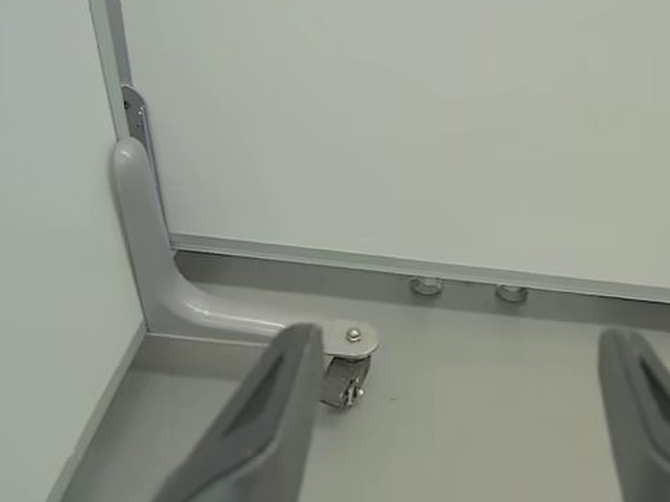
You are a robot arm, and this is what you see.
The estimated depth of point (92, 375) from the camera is 53.9 centimetres.
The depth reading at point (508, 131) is 61.9 centimetres.
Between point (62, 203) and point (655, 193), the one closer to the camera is point (62, 203).
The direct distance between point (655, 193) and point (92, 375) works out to 52.0 centimetres.
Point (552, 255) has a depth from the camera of 69.0 centimetres.
